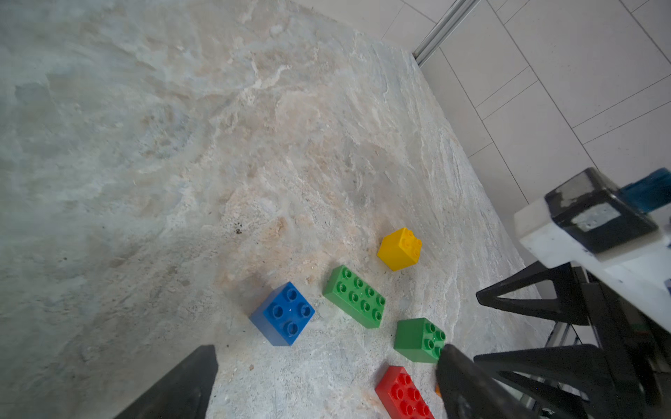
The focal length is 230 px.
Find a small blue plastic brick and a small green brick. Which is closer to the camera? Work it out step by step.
Small blue plastic brick: pixel (280, 317), depth ≈ 16.4 cm
Small green brick: pixel (348, 291), depth ≈ 22.8 cm
Compare the depths: 16.4 < 22.8
Answer: small blue plastic brick
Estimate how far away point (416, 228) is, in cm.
35.7
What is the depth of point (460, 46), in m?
0.606
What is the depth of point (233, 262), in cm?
20.1
